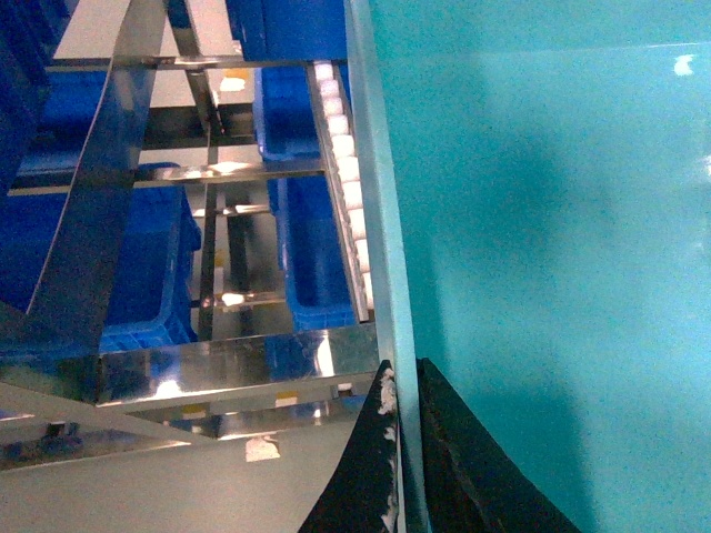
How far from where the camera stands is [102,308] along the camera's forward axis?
0.345 m

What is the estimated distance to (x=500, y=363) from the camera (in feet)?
0.558

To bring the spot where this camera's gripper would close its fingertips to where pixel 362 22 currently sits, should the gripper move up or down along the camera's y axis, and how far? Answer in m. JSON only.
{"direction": "up", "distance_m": 0.082}

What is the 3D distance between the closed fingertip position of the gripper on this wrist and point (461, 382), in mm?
71

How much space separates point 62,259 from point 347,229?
211 mm

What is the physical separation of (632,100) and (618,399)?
0.135 meters

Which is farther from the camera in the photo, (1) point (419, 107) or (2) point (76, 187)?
(2) point (76, 187)

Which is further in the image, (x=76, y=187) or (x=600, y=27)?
(x=76, y=187)

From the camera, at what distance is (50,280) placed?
0.892ft

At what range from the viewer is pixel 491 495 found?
2.52 inches

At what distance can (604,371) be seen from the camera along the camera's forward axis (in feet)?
0.571

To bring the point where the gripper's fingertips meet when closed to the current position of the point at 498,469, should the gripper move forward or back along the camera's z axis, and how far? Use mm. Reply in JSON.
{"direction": "back", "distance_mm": 32}

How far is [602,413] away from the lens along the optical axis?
16.9cm

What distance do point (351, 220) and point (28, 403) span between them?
263 millimetres

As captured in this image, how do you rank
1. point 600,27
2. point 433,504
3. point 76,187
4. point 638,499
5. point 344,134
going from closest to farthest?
point 433,504 → point 638,499 → point 600,27 → point 76,187 → point 344,134

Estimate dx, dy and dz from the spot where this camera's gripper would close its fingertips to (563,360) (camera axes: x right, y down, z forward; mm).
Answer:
(67, 10, 73)

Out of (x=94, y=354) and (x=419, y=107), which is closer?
(x=419, y=107)

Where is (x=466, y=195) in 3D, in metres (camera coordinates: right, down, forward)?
(0.042, -0.034, 0.190)

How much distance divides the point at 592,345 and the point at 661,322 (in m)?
0.033

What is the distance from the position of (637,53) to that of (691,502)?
0.626 feet

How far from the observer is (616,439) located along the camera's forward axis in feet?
0.545

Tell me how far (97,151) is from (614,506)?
41.3 cm

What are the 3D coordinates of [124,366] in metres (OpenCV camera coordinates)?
(-0.169, 0.064, 0.313)

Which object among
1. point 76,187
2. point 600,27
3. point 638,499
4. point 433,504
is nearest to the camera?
point 433,504

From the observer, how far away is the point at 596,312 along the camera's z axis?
0.181m

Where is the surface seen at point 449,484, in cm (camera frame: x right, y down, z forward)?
(1.3, 3.4, 7.3)

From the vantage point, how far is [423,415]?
82 mm
